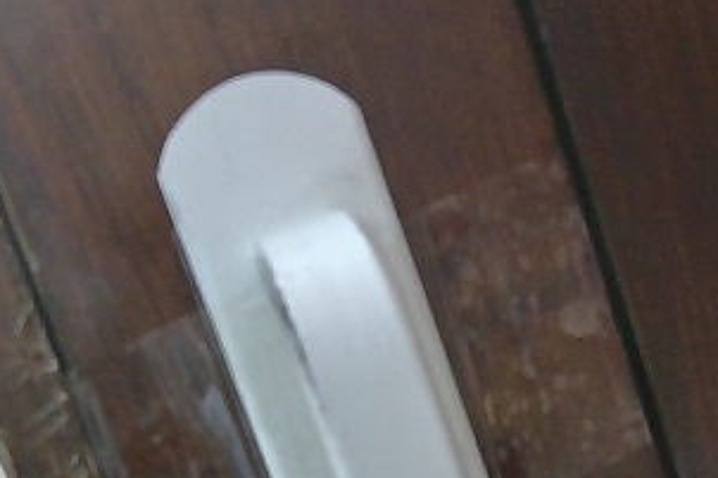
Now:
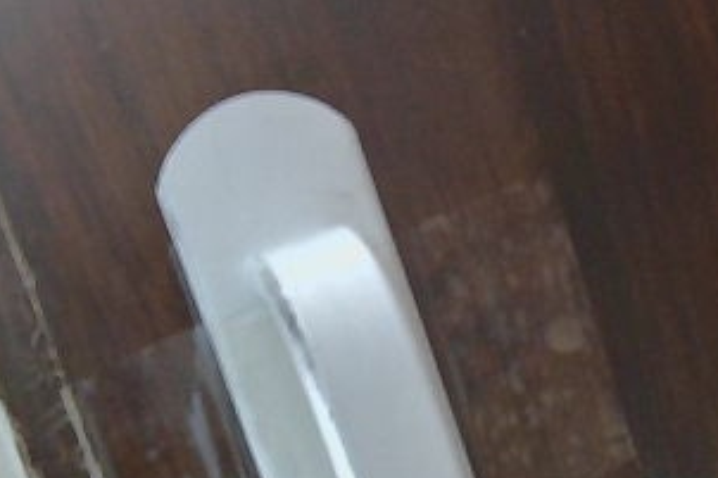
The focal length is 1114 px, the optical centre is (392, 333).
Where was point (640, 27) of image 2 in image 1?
out of view
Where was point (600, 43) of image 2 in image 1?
out of view
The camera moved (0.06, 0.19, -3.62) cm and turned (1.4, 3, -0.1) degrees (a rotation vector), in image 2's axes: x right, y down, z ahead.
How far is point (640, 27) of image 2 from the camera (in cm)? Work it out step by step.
Same point in image 1: out of view, so can't triangulate
Depth: about 20.7 cm
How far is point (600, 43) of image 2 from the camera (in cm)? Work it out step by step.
Same point in image 1: out of view, so can't triangulate
Depth: about 20.5 cm
